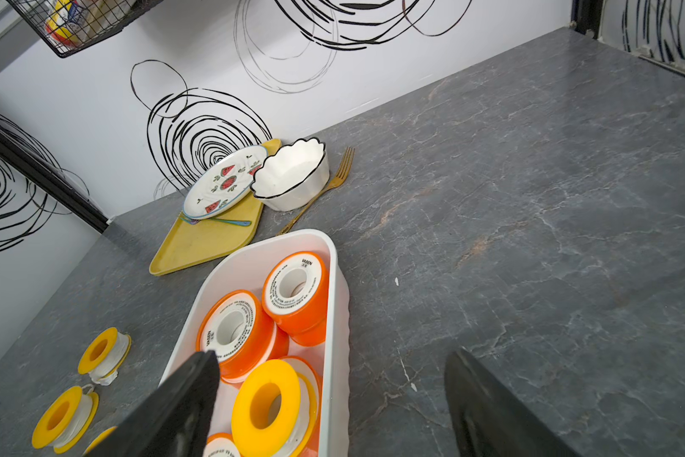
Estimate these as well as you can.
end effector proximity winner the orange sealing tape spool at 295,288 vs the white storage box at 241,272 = orange sealing tape spool
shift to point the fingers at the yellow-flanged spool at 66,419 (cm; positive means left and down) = [30.4, 26.4]
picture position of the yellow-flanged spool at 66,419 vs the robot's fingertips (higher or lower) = lower
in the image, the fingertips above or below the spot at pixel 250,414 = above
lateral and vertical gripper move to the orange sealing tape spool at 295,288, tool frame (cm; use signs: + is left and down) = [3.8, 11.2]
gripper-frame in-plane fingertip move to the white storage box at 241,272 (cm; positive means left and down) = [10.6, 12.9]
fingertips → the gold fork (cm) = 36.9
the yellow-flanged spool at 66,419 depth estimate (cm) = 32.4
